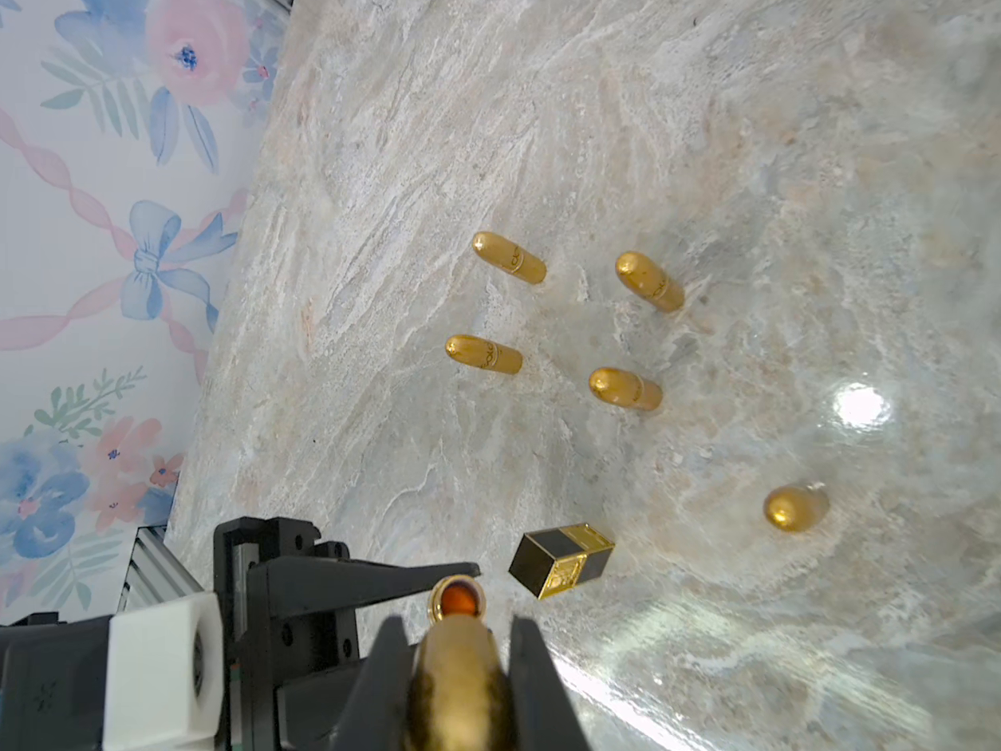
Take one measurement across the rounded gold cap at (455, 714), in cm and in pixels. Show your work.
Actual size ≈ 1.5 cm
Edge pixels: (406, 717), (513, 711)
Apparent size = √((513 - 406)² + (717 - 711)²) = 107 px
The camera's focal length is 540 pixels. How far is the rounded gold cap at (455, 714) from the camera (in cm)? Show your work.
Depth = focal length × actual size / apparent size = 540 × 1.5 / 107 = 7.6 cm
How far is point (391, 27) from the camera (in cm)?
56.3
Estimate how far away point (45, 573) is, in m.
0.65
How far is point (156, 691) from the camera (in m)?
0.14
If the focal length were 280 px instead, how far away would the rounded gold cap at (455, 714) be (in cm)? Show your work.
Depth = focal length × actual size / apparent size = 280 × 1.5 / 107 = 3.9 cm
